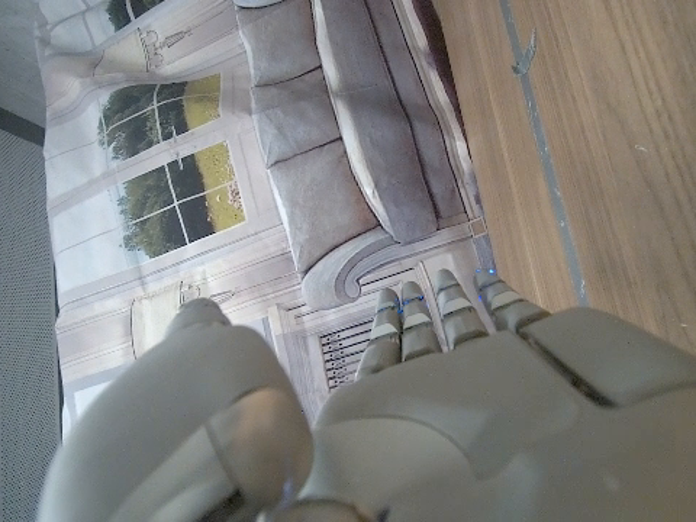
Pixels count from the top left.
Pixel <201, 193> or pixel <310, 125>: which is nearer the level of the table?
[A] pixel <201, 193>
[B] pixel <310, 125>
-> [B] pixel <310, 125>
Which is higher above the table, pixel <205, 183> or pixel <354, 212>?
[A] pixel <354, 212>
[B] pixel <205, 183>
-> [B] pixel <205, 183>
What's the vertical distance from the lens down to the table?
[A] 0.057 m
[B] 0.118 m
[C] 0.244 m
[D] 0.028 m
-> [B] 0.118 m
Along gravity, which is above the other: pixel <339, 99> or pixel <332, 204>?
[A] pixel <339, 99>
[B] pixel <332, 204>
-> [B] pixel <332, 204>
